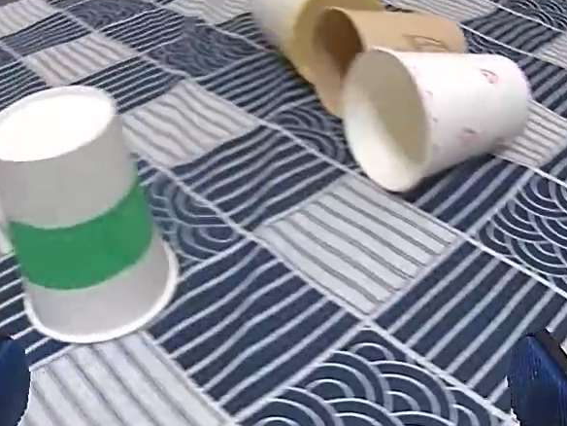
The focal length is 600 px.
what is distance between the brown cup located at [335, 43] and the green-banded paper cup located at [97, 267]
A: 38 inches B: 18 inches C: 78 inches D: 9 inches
D: 9 inches
